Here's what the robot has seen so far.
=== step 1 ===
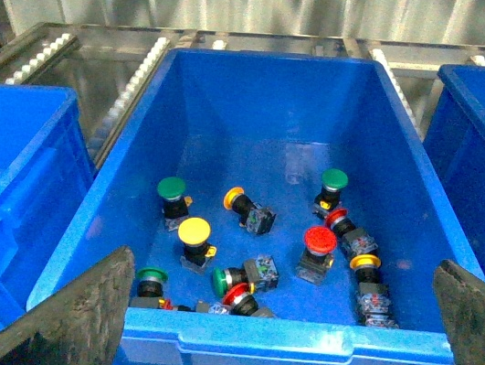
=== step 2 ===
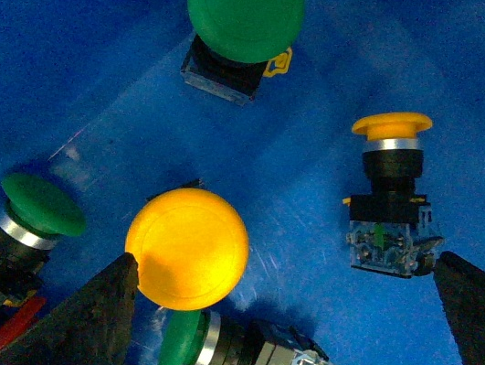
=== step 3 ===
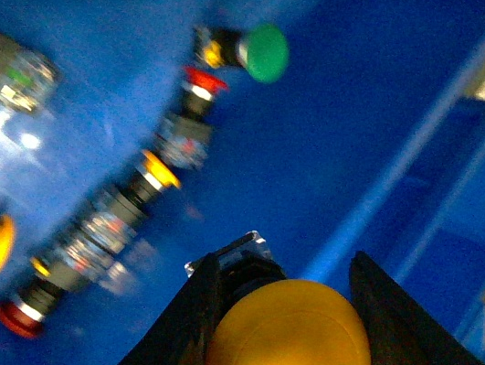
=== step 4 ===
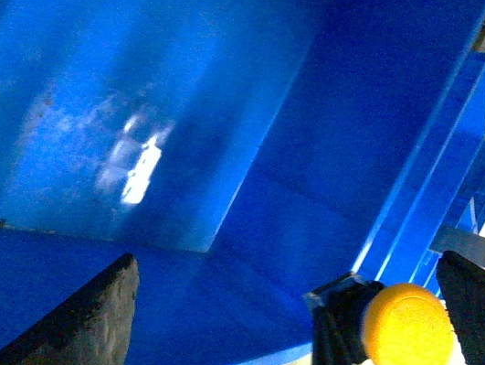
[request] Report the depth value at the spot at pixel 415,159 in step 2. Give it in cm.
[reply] 16.8
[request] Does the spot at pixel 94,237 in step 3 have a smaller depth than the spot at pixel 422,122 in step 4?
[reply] yes
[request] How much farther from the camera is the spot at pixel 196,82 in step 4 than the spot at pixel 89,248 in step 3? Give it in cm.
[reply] 6.8
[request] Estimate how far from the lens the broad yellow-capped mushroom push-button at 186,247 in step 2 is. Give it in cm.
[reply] 11.0
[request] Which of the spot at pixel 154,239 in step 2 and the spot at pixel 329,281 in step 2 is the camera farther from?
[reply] spot at pixel 329,281 in step 2
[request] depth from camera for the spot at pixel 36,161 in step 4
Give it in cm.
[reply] 26.5
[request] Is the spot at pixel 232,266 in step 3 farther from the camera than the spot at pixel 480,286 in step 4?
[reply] yes
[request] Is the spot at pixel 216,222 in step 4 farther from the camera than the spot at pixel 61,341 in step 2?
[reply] yes
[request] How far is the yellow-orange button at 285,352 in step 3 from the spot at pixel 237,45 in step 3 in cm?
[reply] 24.2
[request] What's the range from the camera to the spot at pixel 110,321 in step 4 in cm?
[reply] 8.3
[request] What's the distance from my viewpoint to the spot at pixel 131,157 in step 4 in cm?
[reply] 32.4
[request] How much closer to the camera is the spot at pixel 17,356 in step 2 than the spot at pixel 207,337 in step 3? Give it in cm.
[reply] 2.5
